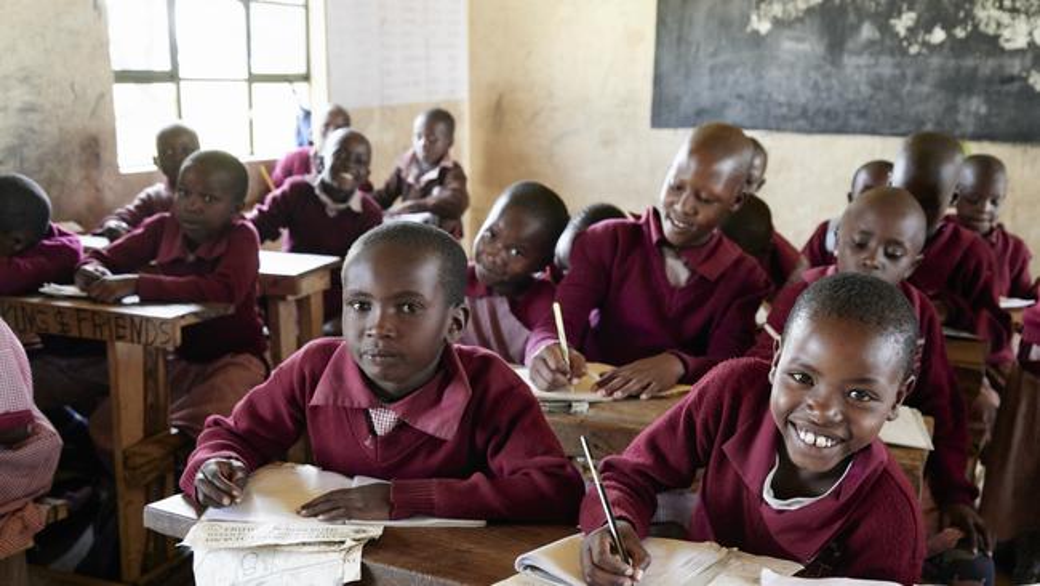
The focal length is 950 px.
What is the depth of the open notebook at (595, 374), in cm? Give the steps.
Endpoints: (525, 384), (688, 385)
Physical span ≈ 33.7 cm
Span in pixels = √((688 − 525)² + (385 − 384)²) = 163 px
Depth = focal length × physical span / span in pixels = 950 × 33.7 / 163 = 196.4 cm
